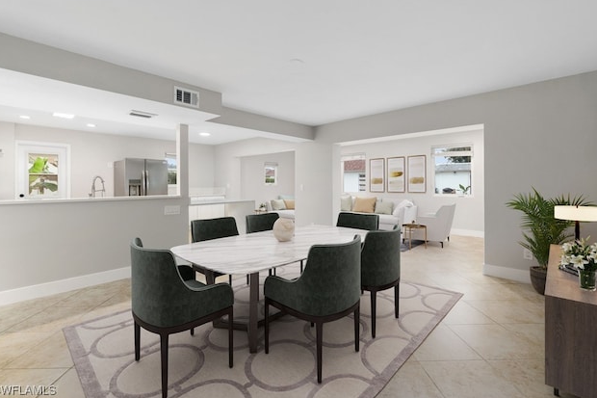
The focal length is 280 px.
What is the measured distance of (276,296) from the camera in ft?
6.47

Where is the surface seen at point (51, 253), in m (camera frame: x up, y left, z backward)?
(-0.62, 2.78, -3.19)

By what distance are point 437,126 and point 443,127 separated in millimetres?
83

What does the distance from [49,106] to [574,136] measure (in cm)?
604

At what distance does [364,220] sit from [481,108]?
224cm

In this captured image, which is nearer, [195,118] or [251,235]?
[251,235]

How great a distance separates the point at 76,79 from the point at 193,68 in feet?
3.45

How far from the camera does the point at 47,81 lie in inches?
99.9

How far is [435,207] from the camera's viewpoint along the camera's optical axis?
23.2ft

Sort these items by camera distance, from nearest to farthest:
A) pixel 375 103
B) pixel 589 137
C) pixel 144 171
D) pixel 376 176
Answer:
pixel 589 137 < pixel 375 103 < pixel 144 171 < pixel 376 176

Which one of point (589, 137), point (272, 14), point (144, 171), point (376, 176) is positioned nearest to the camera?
point (272, 14)

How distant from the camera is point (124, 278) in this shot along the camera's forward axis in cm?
371

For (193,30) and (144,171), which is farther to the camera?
(144,171)

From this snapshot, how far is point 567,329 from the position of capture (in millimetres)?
1550

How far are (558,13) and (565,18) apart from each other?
14 cm

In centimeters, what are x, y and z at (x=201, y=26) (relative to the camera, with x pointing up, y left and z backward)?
(133, 75, -217)

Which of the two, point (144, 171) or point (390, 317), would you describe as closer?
point (390, 317)

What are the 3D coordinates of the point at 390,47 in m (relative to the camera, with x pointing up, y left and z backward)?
(1.35, -0.82, -2.52)

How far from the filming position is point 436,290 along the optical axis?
331cm

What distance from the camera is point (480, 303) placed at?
2.97m

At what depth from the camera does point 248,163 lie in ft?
28.9

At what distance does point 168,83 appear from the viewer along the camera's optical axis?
3.26 m

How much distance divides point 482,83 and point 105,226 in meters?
5.01
